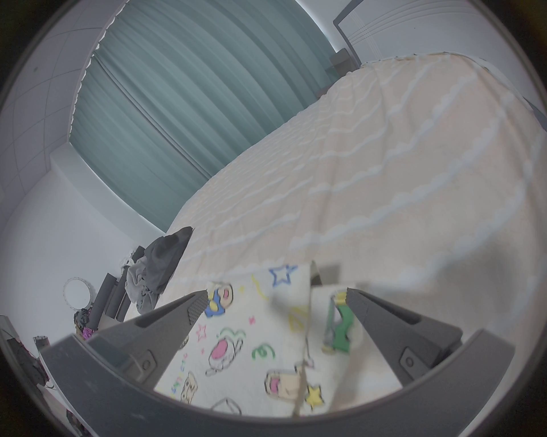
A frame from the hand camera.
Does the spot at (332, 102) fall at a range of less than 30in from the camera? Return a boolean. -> True
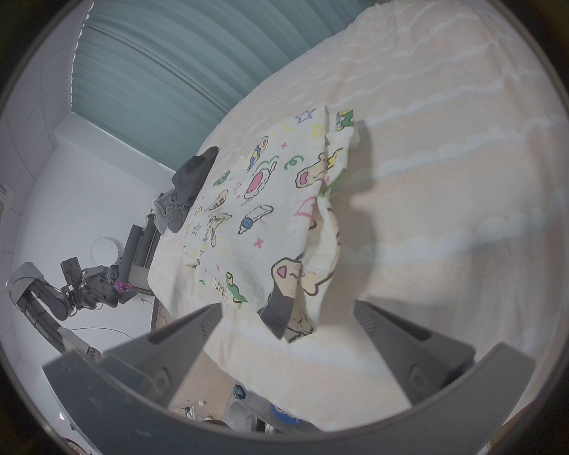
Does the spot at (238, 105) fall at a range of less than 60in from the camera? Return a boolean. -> True
